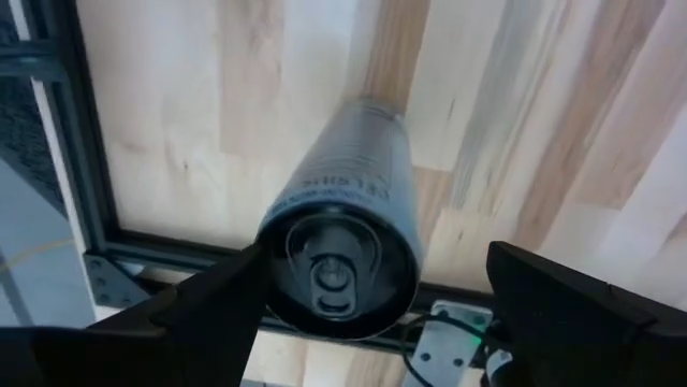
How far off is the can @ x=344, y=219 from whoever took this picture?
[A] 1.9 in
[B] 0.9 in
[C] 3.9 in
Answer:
C
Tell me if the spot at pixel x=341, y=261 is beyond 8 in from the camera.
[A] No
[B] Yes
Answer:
A
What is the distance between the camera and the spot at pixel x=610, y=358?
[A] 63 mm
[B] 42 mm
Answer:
A
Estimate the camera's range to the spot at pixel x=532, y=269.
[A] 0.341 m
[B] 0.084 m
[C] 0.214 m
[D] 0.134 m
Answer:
B
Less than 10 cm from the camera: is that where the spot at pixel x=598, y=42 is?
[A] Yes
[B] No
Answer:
B
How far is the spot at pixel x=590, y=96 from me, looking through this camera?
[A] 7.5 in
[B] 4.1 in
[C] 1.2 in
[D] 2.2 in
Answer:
A
